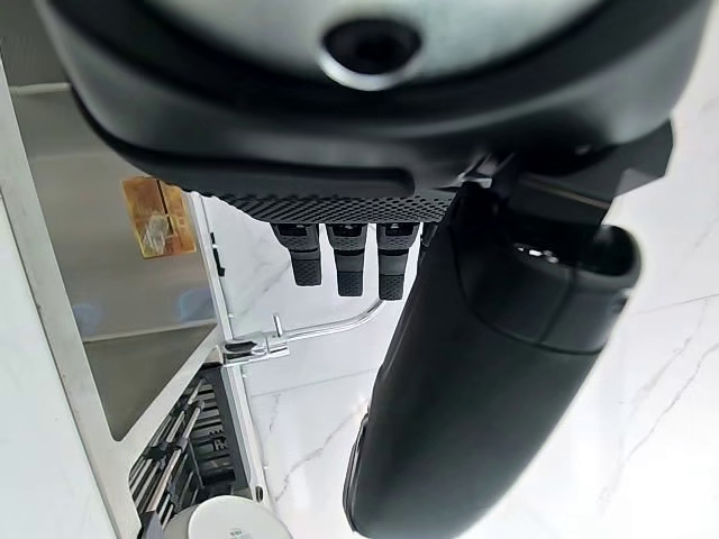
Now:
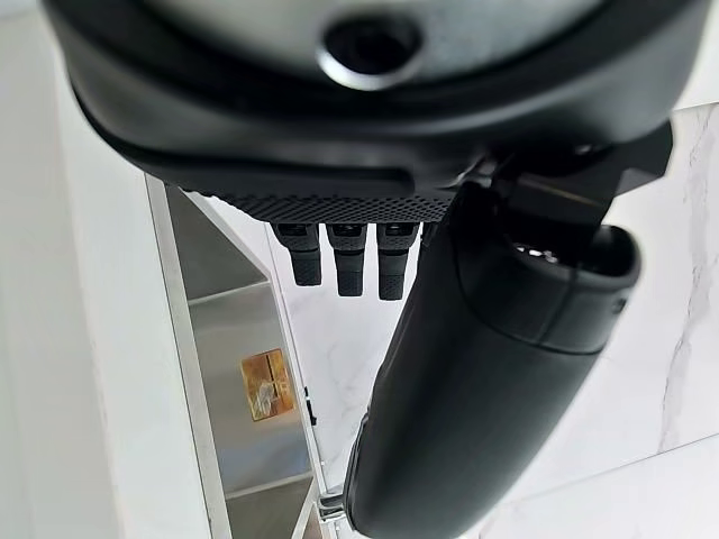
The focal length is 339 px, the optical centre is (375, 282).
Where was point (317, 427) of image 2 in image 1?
[225, 278]
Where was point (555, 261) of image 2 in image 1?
on the gripper
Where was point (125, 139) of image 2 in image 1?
on the gripper
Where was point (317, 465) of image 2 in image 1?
[224, 316]
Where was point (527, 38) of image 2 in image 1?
on the gripper
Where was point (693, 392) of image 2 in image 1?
hidden
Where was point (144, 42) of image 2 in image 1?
on the gripper
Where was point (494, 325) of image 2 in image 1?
on the gripper
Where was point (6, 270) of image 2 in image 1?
out of view
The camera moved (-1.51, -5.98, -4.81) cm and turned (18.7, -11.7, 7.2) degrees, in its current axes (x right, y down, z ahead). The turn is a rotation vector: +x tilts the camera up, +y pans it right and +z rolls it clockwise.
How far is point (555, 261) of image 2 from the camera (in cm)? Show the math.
Same point in image 1: it moves with the camera, so can't triangulate
Depth ≈ 5.8 cm
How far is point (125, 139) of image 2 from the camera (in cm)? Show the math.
Same point in image 1: it moves with the camera, so can't triangulate
Depth ≈ 6.0 cm
